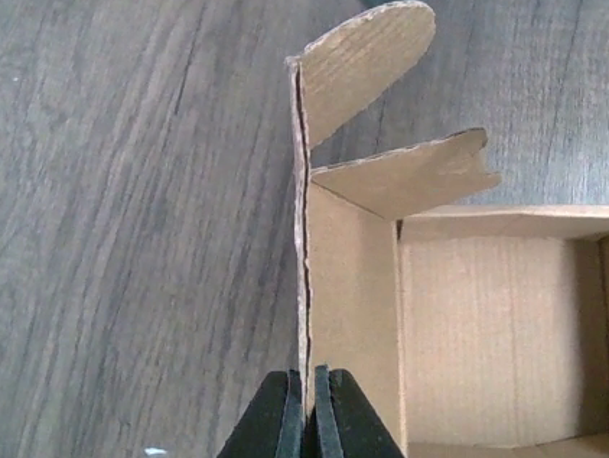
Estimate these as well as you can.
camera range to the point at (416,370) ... 0.273 metres
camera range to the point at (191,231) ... 0.323 metres
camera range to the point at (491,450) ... 0.262 metres
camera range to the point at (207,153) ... 0.331 metres
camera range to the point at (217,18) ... 0.348 metres
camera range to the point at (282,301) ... 0.307 metres
